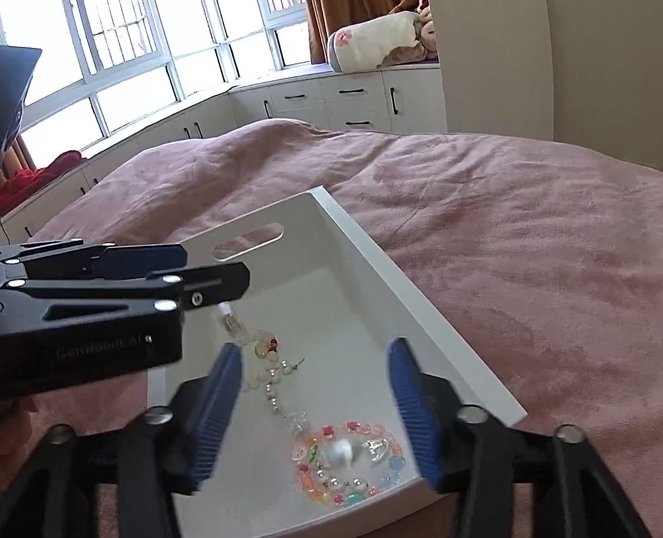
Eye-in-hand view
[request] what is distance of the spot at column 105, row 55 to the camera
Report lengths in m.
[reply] About 1.704 m
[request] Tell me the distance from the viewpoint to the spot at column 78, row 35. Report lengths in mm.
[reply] About 1452 mm
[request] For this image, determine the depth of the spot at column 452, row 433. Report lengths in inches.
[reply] About 3.0 in
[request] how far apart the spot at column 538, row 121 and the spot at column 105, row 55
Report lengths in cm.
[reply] About 259.6 cm
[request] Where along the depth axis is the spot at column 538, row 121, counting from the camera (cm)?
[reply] About 90.7 cm
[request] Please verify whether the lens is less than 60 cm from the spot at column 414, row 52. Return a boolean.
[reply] False
